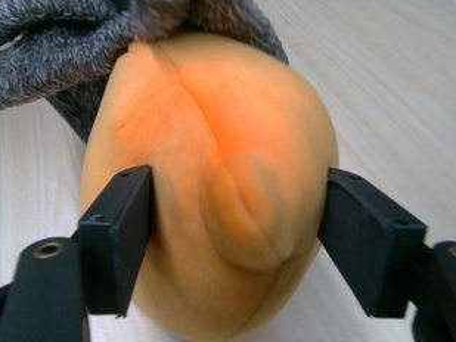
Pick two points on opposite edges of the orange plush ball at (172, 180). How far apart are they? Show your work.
Actual size ≈ 8.2 cm
Edge pixels: (84, 162), (321, 212)
Size in pixels = √((321 − 84)² + (212 − 162)²) = 242 px
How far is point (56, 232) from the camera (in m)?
0.208
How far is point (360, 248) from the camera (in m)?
0.078
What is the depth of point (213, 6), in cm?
11.6
